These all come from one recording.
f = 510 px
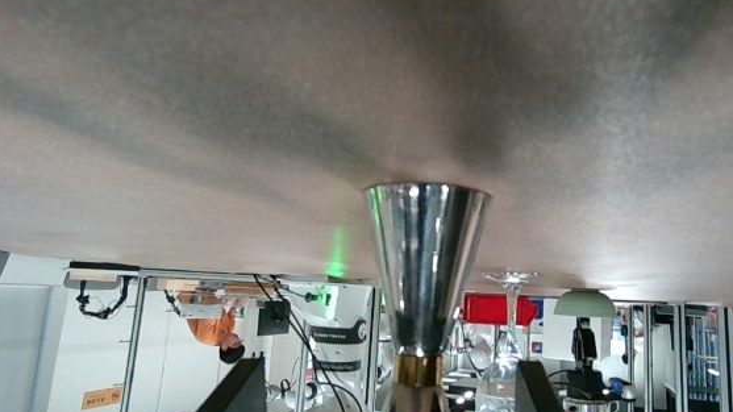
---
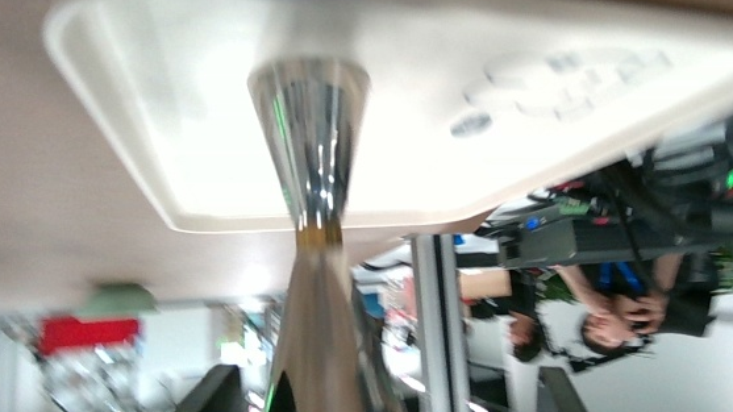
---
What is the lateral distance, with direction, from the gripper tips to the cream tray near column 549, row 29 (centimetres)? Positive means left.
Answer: -4.8
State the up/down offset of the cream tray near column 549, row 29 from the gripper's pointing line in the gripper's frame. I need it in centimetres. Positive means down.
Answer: -11.4
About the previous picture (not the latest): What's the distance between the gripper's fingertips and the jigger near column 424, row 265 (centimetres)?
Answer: 5.0
